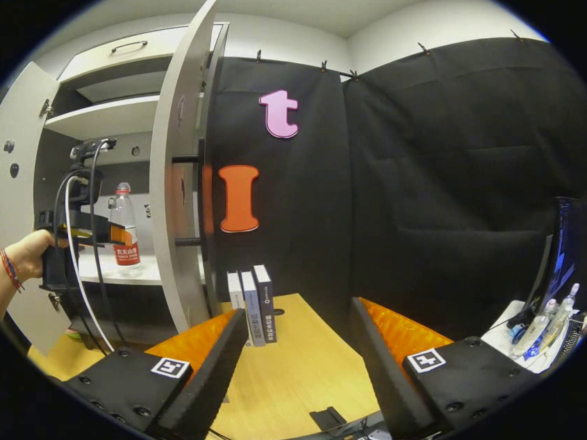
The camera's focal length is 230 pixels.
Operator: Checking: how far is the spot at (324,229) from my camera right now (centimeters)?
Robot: Approx. 106.3 cm.
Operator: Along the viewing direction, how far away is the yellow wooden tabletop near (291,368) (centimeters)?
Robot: Approx. 52.3 cm.
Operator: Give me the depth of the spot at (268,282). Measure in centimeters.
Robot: Approx. 62.3 cm.
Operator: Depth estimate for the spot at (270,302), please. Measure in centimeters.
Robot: Approx. 63.0 cm.
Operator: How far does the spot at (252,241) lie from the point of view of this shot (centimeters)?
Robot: Approx. 93.9 cm.
